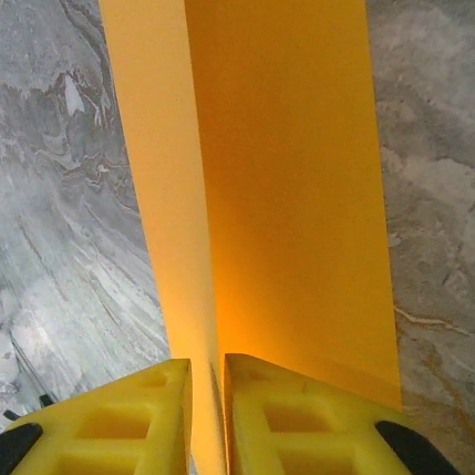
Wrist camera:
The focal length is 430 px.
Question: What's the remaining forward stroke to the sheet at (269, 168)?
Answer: Approx. 14 mm.

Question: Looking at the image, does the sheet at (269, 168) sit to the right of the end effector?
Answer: yes

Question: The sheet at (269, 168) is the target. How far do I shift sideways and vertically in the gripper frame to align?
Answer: Right 12 mm and up 42 mm.

